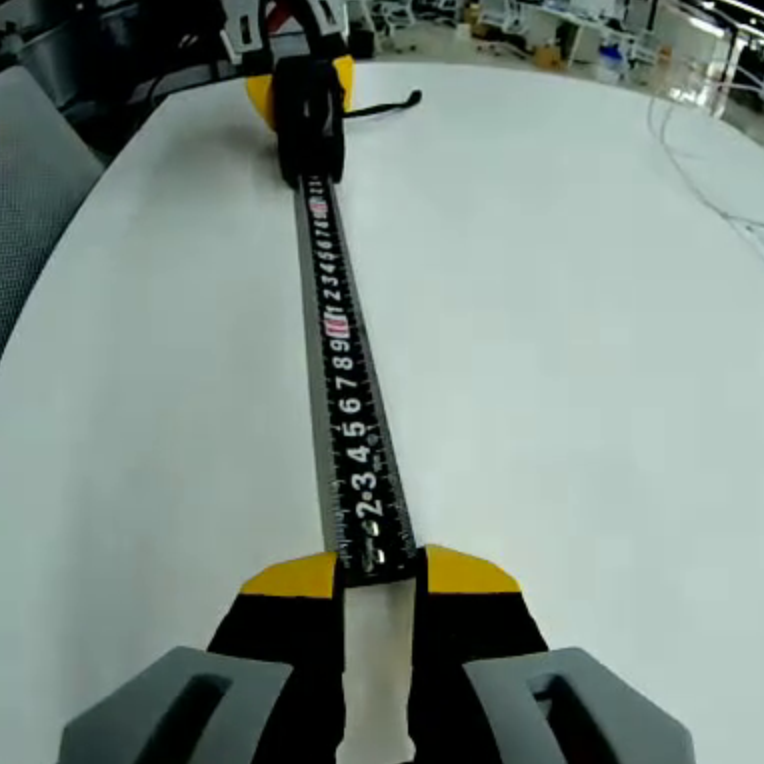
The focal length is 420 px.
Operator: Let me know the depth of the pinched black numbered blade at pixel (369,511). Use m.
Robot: About 0.123 metres.
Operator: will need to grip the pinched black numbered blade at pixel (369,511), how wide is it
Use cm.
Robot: 2.4 centimetres wide.
